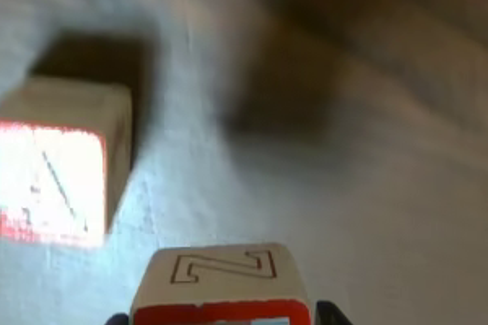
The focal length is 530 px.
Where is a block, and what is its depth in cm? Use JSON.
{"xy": [51, 138], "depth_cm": 11.2}
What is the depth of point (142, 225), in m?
0.157
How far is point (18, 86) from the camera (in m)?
0.130
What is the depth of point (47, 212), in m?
0.120
